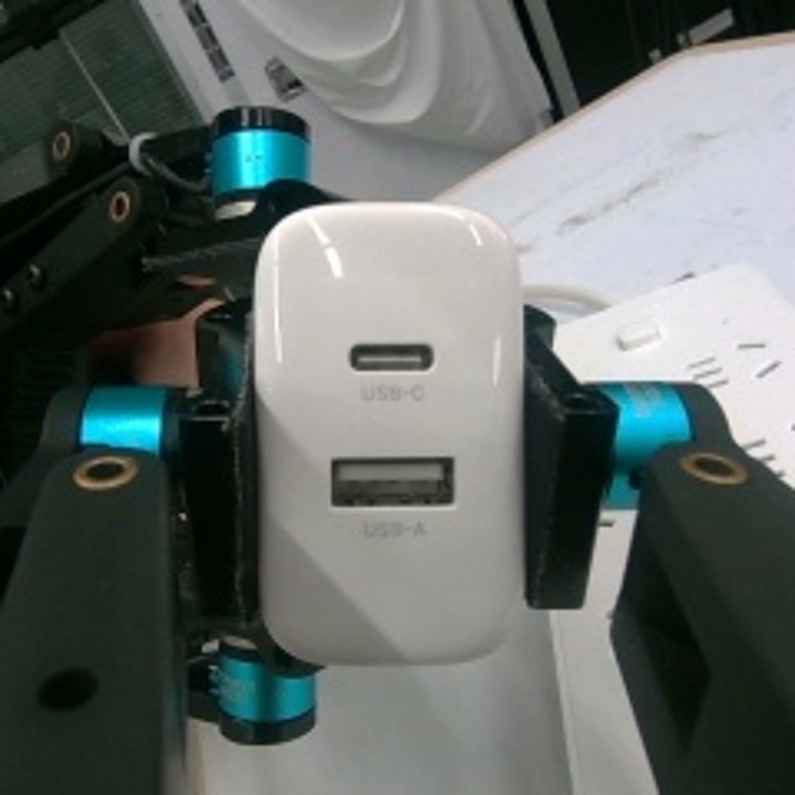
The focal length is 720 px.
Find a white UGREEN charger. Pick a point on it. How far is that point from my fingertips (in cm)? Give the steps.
Where the fingertips would meet: pixel (367, 438), depth ≈ 11.2 cm
White UGREEN charger: pixel (385, 289), depth ≈ 8.6 cm
Forward = object depth − fingertip depth = 8.6 − 11.2 = -2.6 cm
Right of the fingertips ≈ 0.0 cm
Down from the fingertips ≈ -1.9 cm
Straight-line distance = √(forward² + right² + down²) = √((-2.6)² + 0.0² + (-1.9)²) = 3.2 cm
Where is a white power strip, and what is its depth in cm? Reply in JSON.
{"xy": [713, 332], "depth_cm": 22.6}
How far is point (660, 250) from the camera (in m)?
0.348
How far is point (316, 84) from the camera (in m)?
1.614
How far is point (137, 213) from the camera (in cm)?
11.6
